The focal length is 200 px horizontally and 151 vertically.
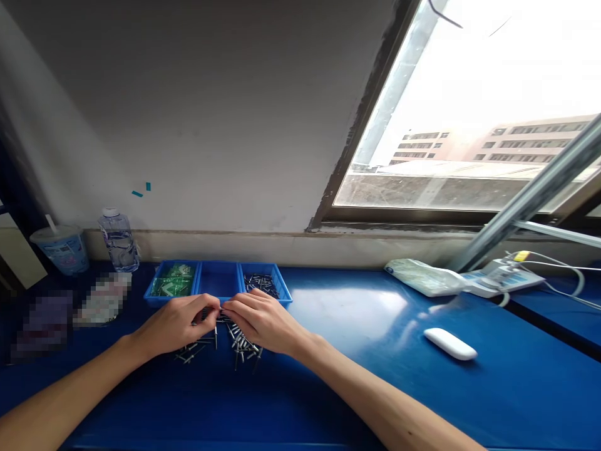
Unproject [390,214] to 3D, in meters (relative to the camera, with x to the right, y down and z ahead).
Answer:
(0.246, -0.042, 0.750)

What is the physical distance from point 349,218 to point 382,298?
286 mm

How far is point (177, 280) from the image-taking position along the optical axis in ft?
1.174

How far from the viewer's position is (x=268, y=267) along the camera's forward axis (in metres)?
0.521

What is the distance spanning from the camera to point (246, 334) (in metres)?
0.290

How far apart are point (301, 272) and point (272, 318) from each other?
0.322 m

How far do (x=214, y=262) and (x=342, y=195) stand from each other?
415mm

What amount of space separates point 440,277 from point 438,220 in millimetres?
293

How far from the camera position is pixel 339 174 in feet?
1.720

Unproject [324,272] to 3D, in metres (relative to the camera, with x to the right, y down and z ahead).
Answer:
(0.057, 0.179, 0.648)

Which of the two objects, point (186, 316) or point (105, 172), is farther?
point (105, 172)

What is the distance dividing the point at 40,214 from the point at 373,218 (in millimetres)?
924

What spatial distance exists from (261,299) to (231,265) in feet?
0.618

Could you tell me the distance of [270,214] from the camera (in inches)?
20.20

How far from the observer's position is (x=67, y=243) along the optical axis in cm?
27.4

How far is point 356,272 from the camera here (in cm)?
68.3

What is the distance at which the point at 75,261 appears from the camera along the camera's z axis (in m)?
0.304

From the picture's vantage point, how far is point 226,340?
12.74 inches

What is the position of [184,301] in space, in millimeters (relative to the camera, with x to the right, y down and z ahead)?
(-161, 148, 249)
